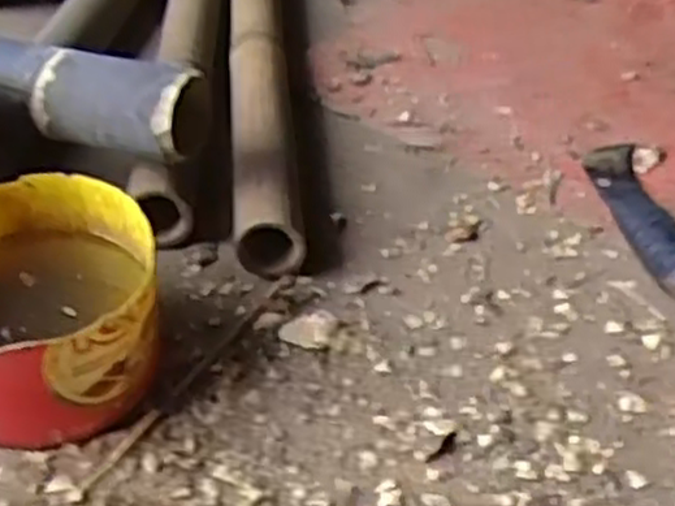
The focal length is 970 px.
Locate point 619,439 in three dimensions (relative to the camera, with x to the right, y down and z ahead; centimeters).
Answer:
(17.6, 11.6, 61.2)

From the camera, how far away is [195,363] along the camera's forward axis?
2.129 feet

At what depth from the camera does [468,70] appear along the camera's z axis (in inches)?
36.12

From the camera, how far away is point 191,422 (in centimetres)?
61.4

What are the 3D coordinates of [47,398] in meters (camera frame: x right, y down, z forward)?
(-0.173, 0.087, 0.576)

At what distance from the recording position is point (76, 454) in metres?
0.59

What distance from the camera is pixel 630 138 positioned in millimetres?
828

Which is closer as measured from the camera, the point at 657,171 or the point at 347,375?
the point at 347,375

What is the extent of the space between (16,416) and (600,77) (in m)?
0.60

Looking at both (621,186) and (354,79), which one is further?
(354,79)

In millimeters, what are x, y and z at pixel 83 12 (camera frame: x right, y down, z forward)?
(-258, -245, 972)

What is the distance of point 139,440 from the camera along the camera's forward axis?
0.60 meters

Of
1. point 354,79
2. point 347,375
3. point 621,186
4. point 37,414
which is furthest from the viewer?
point 354,79

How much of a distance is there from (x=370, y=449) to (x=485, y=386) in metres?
0.09

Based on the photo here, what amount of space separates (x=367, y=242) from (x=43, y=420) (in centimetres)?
28.1

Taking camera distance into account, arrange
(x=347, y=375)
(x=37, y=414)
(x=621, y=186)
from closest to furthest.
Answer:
(x=37, y=414)
(x=347, y=375)
(x=621, y=186)

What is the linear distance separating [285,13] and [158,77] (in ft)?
1.02

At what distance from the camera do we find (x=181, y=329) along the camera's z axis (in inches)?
26.27

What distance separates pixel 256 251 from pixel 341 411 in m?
0.14

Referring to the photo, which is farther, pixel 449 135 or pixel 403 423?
pixel 449 135

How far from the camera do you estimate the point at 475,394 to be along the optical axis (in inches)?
25.10

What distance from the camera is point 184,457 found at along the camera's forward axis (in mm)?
595

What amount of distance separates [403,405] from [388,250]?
0.15 m
